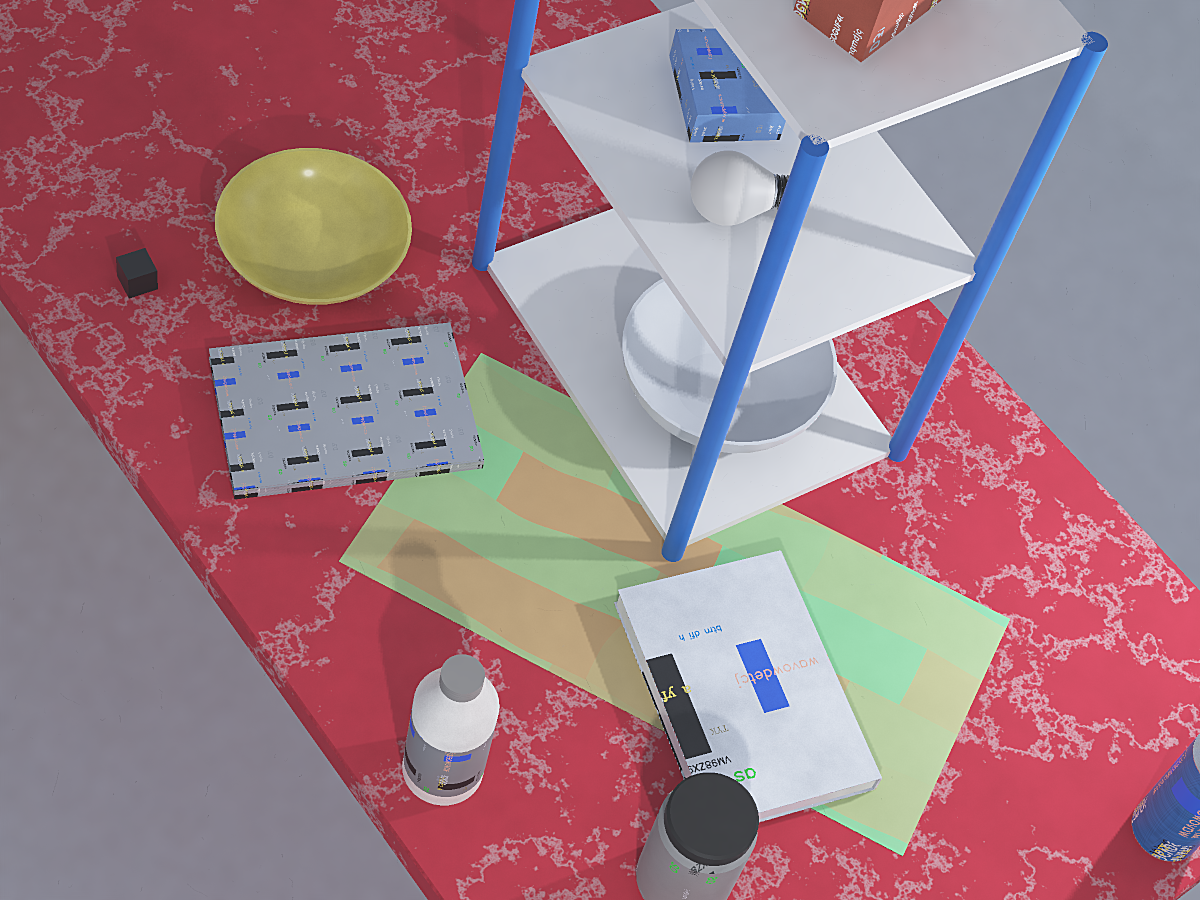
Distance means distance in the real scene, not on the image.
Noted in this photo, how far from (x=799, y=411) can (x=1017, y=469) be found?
195 mm

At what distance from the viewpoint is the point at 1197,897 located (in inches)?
105.94

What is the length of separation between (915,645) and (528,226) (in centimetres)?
49.5

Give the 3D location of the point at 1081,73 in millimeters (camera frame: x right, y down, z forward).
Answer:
(313, -245, 1446)

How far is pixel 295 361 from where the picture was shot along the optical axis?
5.863 feet

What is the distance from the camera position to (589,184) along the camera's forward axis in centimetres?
195.1

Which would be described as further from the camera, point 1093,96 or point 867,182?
point 1093,96

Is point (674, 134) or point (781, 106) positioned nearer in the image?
point (781, 106)

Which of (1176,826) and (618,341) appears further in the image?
(618,341)

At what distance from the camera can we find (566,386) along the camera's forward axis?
1823mm

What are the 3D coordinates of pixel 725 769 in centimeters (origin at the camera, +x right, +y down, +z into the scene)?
(9.3, 23.6, 163.8)

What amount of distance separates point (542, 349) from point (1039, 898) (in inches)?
23.27

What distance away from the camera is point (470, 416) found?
1.784 m

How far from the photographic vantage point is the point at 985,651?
1.751 m

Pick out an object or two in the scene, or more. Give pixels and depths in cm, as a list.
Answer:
- book (747, 684): 168.0 cm
- bottle (450, 732): 152.1 cm

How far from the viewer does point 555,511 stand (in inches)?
69.37

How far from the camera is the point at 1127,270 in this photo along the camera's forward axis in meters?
3.219

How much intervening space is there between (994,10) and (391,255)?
1.993 feet
